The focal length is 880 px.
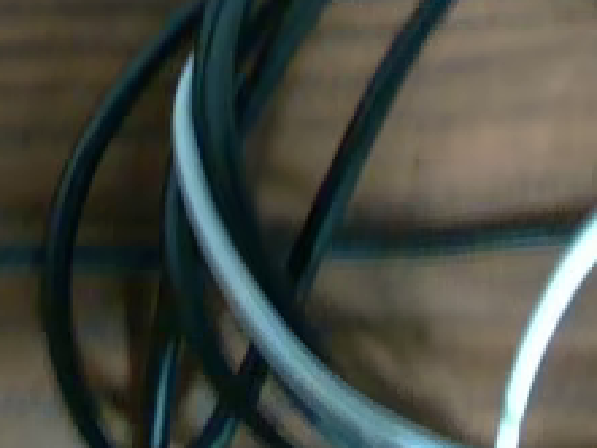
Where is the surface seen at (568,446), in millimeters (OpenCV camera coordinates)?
(49, 41, 168)

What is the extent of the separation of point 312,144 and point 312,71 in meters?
0.013

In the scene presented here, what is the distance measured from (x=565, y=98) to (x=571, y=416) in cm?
5.9

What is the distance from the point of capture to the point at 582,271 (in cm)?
17.1

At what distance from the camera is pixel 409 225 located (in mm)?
159

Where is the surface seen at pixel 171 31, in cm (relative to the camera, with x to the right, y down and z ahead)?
(-2.1, -3.2, 14.4)

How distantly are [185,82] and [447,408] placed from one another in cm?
7.4

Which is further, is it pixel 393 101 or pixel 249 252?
pixel 393 101

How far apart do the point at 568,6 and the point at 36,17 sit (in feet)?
0.322

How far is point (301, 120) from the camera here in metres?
0.153

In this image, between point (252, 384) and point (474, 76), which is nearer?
point (252, 384)

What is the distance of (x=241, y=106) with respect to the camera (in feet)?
0.464

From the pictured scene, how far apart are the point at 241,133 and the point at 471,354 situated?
59 mm

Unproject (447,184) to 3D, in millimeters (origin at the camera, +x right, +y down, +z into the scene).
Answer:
(26, -7, 162)

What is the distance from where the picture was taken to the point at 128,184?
0.141 meters

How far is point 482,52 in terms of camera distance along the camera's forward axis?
0.545ft

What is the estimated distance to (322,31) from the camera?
0.155m

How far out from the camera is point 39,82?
0.449 ft

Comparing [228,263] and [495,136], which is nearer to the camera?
[228,263]

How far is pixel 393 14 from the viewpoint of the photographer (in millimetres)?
160

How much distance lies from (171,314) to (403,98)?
56 millimetres
